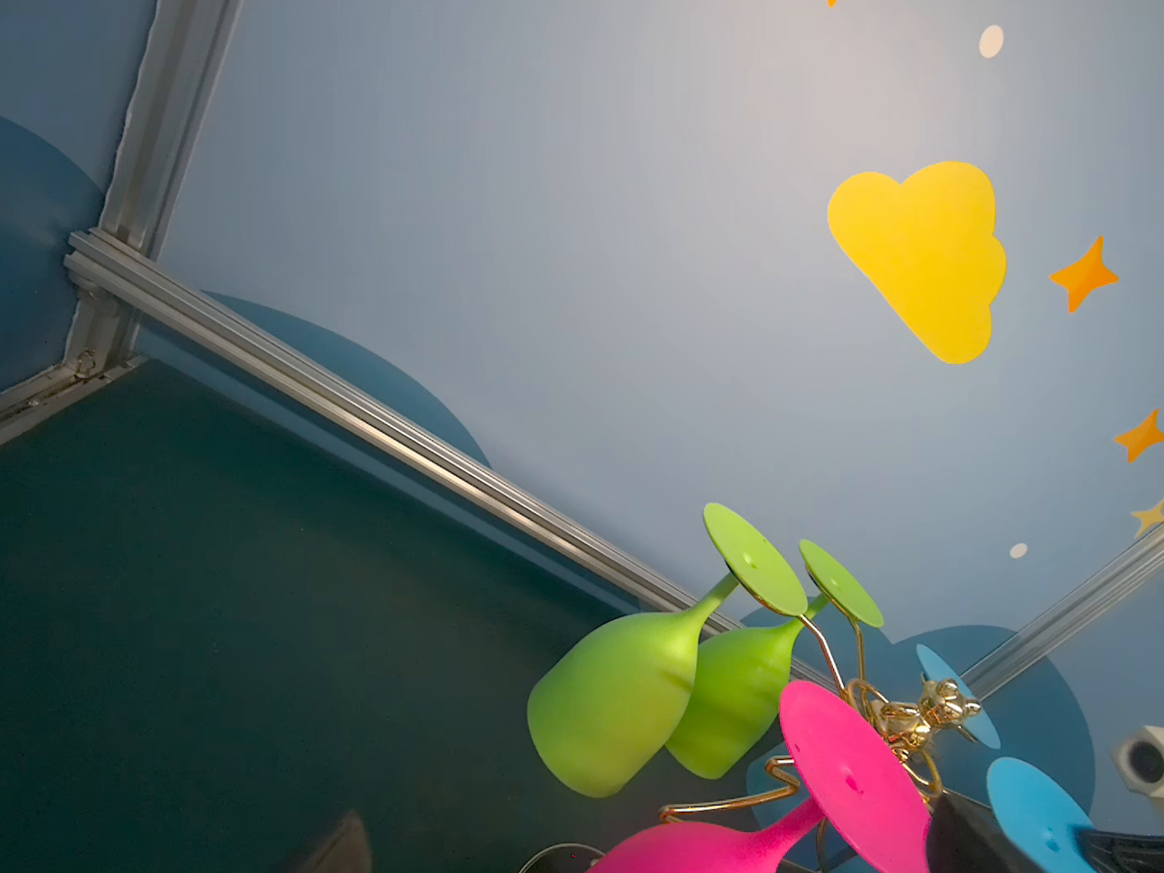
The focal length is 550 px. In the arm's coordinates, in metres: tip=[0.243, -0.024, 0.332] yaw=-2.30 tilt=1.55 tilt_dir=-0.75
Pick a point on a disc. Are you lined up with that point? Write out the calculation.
Disc: at (1043, 818)
Spot straight below the gripper: below the picture
Error right in the picture ≈ 0.253 m
Error up in the picture ≈ 0.110 m
Picture right, in the arm's axes = (cos(yaw), sin(yaw)) = (cos(-2.30), sin(-2.30)) = (-0.666, -0.746)
Picture up, in the arm's axes = (-sin(yaw), cos(yaw)) = (0.746, -0.666)
Move = error right × picture right + error up × picture up = 0.253 × (-0.666, -0.746) + 0.110 × (0.746, -0.666) = (-0.086, -0.262) m
Goal = tip + move = (0.243, -0.024) + (-0.086, -0.262) = (0.157, -0.286) m
Distance to move = √((-0.086)² + (-0.262)²) = 0.276 m
Lined up (within 0.02 m)? 0.276 ≥ 0.02, so no
